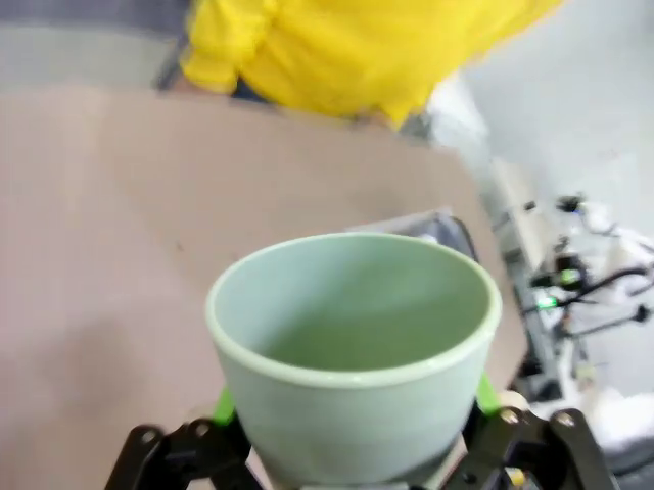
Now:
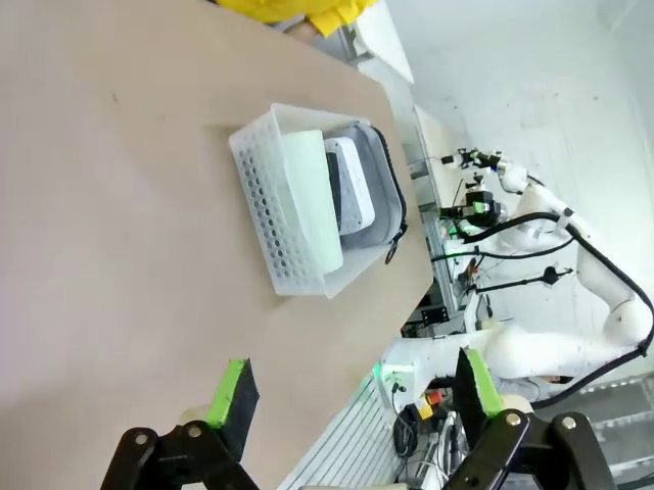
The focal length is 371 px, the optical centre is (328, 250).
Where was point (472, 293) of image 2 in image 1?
[566, 341]
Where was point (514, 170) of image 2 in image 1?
[597, 211]
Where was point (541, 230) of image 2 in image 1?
[630, 285]
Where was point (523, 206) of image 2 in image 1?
[611, 264]
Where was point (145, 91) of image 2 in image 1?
[211, 230]
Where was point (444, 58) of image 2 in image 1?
[512, 97]
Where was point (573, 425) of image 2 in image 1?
on the gripper
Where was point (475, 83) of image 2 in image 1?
[547, 118]
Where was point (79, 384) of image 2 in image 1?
out of view
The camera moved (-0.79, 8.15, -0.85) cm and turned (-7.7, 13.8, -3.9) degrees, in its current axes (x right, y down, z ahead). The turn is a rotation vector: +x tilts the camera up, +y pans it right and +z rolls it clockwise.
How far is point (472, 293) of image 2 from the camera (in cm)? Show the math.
Same point in image 1: (566, 341)
Lens distortion: too large to triangulate
Estimated depth ~ 218.3 cm
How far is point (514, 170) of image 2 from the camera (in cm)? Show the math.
Same point in image 1: (597, 211)
Lens distortion: too large to triangulate
Estimated depth ~ 167.9 cm
